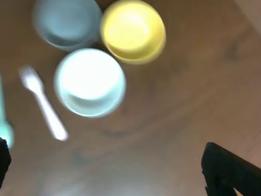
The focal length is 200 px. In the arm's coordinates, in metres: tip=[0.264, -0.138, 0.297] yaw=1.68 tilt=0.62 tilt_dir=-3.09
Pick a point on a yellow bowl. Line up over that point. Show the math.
Yellow bowl: at (132, 29)
Spot straight below the gripper: (96, 130)
Error right in the image ≈ 0.073 m
Error up in the image ≈ 0.207 m
Image right, in the arm's axes = (cos(yaw), sin(yaw)) = (cos(1.68), sin(1.68)) = (-0.109, 0.994)
Image up, in the arm's axes = (-sin(yaw), cos(yaw)) = (-0.994, -0.109)
Move = error right × image right + error up × image up = 0.073 × (-0.109, 0.994) + 0.207 × (-0.994, -0.109) = (-0.214, 0.050) m
New position = tip + move = (0.264, -0.138) + (-0.214, 0.050) = (0.050, -0.088) m
Distance to move = √((-0.214)² + 0.050²) = 0.220 m
Already lined up (within 0.02 m)? 0.220 ≥ 0.02, so no
